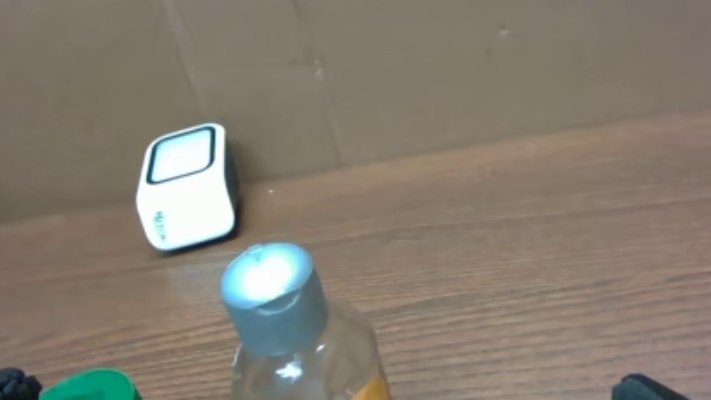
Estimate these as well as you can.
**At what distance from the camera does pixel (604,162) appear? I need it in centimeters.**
Roughly 51.3 cm.

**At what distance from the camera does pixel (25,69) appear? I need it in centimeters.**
Roughly 66.7 cm.

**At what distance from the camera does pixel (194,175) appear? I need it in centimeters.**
Roughly 54.4 cm.

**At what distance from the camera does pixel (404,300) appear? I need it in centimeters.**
Roughly 41.3 cm.

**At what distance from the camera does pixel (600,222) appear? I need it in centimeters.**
Roughly 43.8 cm.

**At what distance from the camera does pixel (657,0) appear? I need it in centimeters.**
Roughly 51.8 cm.

